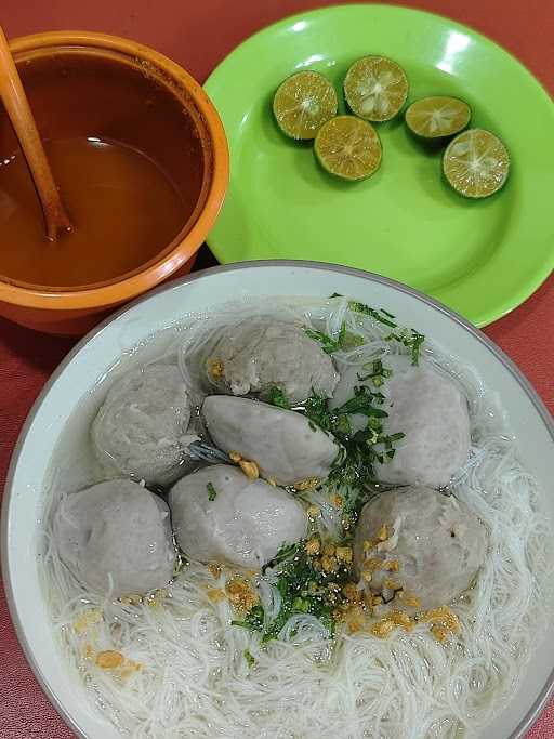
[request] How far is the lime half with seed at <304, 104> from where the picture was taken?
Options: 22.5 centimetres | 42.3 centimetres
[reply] 42.3 centimetres
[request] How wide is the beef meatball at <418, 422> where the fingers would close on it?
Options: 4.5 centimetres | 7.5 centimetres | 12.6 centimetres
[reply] 4.5 centimetres
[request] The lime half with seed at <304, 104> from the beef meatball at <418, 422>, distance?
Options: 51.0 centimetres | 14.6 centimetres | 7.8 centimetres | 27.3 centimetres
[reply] 14.6 centimetres
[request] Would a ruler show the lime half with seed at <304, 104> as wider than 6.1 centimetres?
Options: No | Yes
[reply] No
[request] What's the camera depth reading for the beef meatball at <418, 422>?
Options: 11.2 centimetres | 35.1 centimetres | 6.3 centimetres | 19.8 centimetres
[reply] 35.1 centimetres
